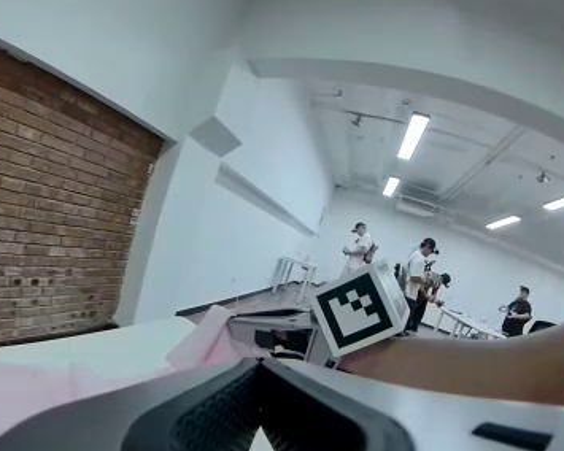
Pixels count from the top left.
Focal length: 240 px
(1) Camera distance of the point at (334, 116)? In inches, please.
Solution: Maybe 144.1 in.
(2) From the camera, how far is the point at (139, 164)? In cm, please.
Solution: Around 133.0 cm.
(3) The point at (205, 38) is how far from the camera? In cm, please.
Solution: Maybe 134.3 cm.
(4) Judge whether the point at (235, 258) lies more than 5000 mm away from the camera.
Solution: no
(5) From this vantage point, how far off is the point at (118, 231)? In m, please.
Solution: Roughly 1.298 m.
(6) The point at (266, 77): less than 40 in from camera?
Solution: no
